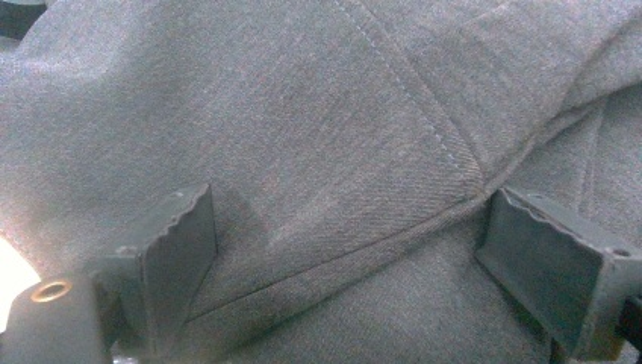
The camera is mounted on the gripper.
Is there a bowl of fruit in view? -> No, there is no bowl of fruit in view.
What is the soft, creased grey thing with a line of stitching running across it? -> It is a piece of grey fabric, possibly a garment.
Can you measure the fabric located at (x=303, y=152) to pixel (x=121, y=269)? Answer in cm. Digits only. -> 6
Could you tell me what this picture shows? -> It is a close-up of grey fabric with stitched seams and folds, with the dark jaws of a gripper on the left and right.
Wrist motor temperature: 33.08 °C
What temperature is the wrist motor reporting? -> 33.08 °C
